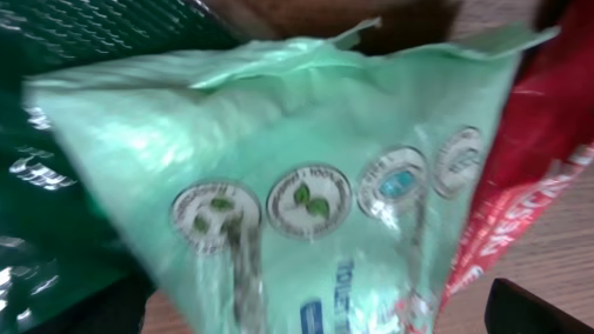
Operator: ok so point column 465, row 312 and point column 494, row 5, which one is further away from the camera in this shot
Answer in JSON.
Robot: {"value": "point column 465, row 312"}
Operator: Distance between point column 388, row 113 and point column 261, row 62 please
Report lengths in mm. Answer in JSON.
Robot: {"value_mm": 26}
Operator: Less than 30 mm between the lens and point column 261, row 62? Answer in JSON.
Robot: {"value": false}
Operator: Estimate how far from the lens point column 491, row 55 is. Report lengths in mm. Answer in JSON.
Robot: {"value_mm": 74}
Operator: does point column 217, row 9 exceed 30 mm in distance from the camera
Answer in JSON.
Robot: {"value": true}
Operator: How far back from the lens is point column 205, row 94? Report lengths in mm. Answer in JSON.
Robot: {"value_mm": 67}
